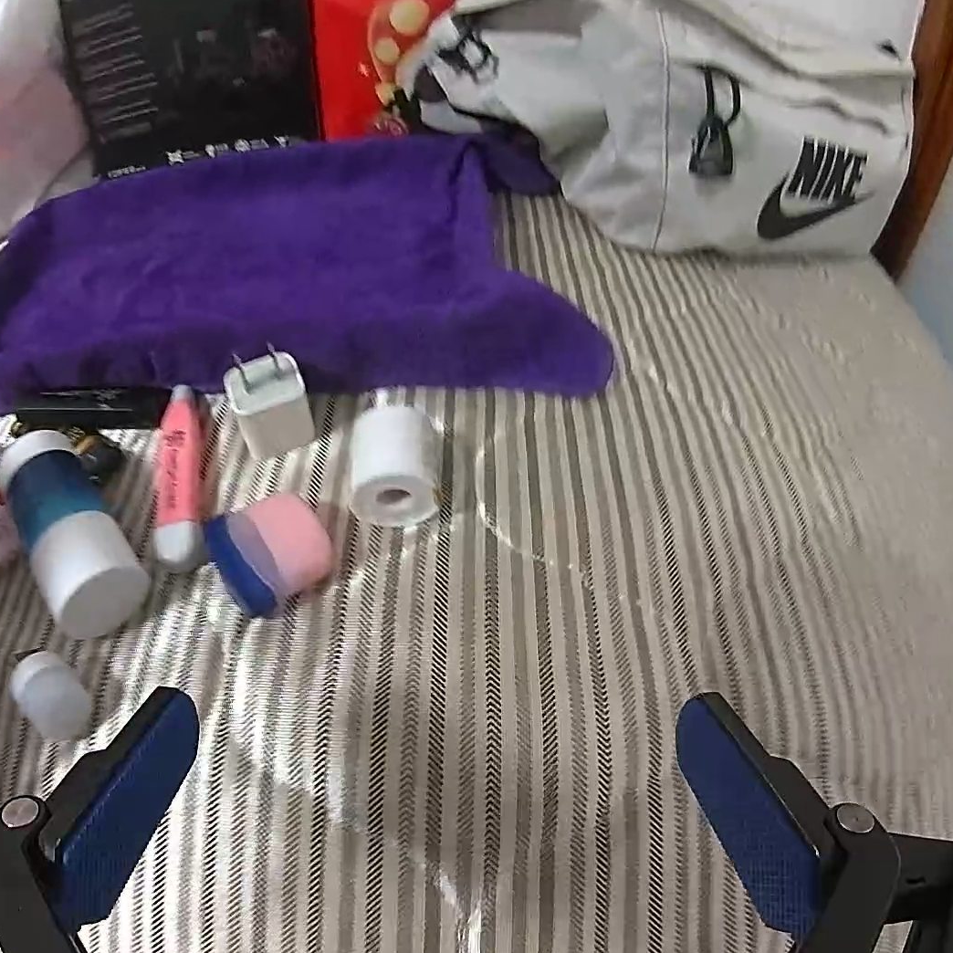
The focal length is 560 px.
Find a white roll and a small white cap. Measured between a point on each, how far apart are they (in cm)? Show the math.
White roll: pixel (393, 440), depth: about 17.5 cm
Small white cap: pixel (49, 691), depth: about 13.6 cm
Difference across the image: about 13.0 cm
Depth difference = 17.5 - 13.6 = 3.9 cm
Straight-line distance = sqrt(difference across the image^2 + depth difference^2) = sqrt(13.0^2 + 3.9^2) = 13.6 cm
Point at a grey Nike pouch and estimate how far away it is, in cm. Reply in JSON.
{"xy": [683, 118], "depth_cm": 20.8}
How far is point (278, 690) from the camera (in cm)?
15.8
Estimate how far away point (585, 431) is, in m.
0.208
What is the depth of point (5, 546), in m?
0.174
